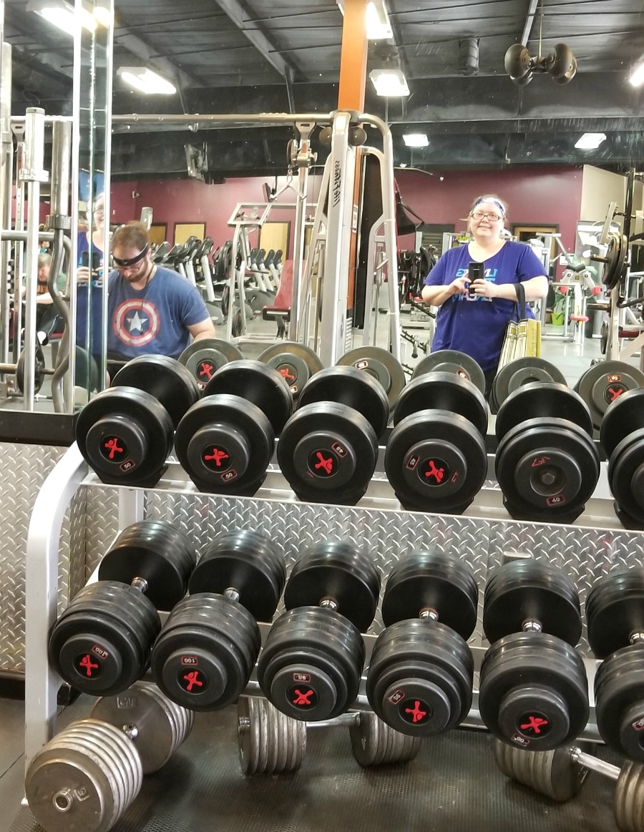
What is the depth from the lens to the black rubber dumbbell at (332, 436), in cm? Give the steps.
Edges: (335, 366), (335, 504)
Actual size across the view ≈ 27.4 cm
Size in the image = 504 - 366 = 138 px
Focal length ≈ 720 px
Distance = focal length × actual size / size in the image = 720 × 27.4 / 138 = 143.0 cm
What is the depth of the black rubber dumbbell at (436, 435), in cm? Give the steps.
Edges: (436, 373), (436, 513)
Actual size across the view ≈ 27.1 cm
Size in the image = 513 - 373 = 140 px
Distance = focal length × actual size / size in the image = 720 × 27.1 / 140 = 139.4 cm
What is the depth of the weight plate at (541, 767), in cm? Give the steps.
Edges: (496, 762), (588, 771)
Actual size across the view ≈ 22.0 cm
Size in the image = √((588 - 496)² + (771 - 762)²) = 92 px
Distance = focal length × actual size / size in the image = 720 × 22.0 / 92 = 172.2 cm
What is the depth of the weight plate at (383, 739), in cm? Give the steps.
Edges: (350, 741), (421, 741)
Actual size across the view ≈ 17.7 cm
Size in the image = 421 - 350 = 71 px
Distance = focal length × actual size / size in the image = 720 × 17.7 / 71 = 179.5 cm
